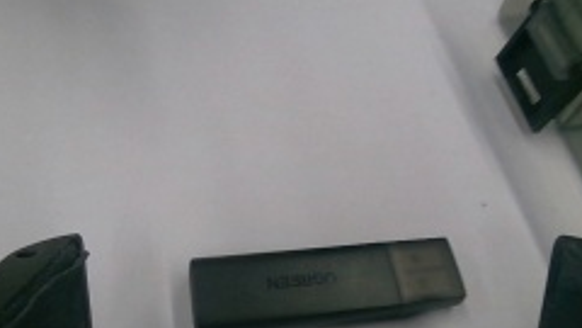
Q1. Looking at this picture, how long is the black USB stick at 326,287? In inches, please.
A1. 2.4 in

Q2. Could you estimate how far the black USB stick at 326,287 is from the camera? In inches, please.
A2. 4.6 in

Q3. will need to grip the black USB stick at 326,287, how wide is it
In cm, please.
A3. 1.6 cm

